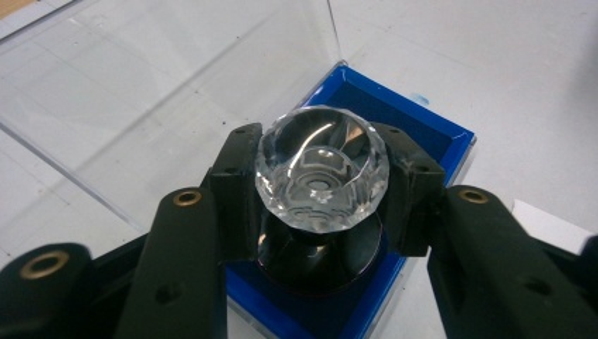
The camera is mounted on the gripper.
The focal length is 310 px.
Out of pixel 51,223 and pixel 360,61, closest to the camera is pixel 51,223.
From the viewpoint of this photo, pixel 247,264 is 125 mm away.
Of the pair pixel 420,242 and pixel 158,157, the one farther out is pixel 158,157.
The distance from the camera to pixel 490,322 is 52 mm.
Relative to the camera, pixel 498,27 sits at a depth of 224 mm.
